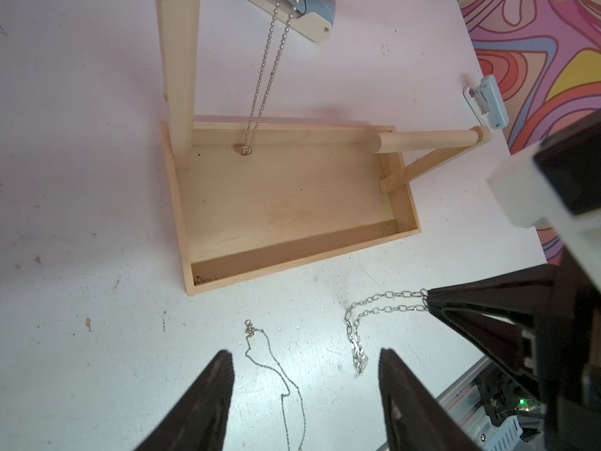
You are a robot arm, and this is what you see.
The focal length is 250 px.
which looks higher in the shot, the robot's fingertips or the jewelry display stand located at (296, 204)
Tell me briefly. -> In the shot, the jewelry display stand located at (296, 204) appears higher than the robot's fingertips.
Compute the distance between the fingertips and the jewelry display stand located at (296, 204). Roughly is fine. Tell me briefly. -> approx 23 centimetres
